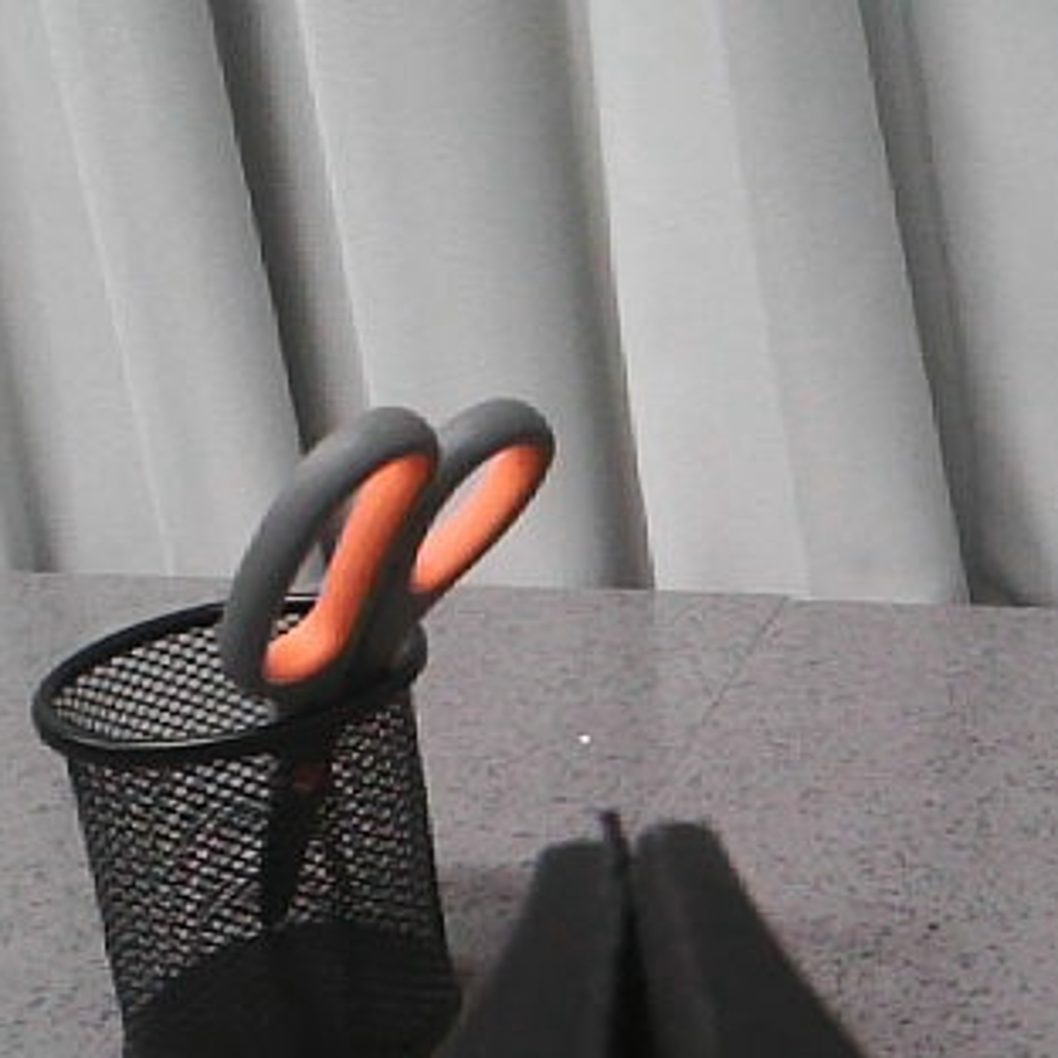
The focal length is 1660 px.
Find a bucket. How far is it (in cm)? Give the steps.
Location: (256, 866)
Edge pixels: (95, 878), (432, 844)
Apparent span = √((432 − 95)² + (878 − 844)²) = 339 px
Actual span ≈ 7.5 cm
Depth = focal length × actual span ÷ apparent span = 1660 × 7.5 ÷ 339 = 36.7 cm
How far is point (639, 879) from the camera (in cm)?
10.4
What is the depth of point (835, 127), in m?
0.610
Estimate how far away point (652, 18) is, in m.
0.613
